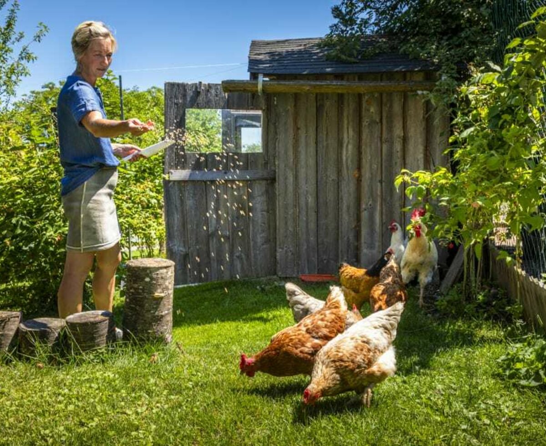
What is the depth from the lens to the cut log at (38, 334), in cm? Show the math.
Edge pixels: (18, 326), (64, 326)
Physical size across the view ≈ 33.9 cm
Size in the image = 64 - 18 = 46 px
Focal length ≈ 510 px
Distance from the camera = focal length · physical size / size in the image = 510 · 33.9 / 46 = 375.8 cm
